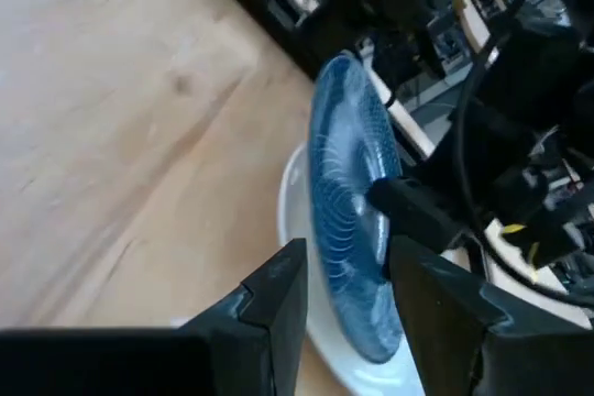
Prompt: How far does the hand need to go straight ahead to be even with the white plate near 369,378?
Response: 101 millimetres

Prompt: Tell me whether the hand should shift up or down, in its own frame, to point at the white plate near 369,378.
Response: down

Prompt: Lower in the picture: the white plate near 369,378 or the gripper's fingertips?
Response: the white plate near 369,378

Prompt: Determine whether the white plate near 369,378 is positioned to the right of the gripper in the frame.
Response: yes

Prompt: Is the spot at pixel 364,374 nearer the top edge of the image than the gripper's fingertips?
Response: no

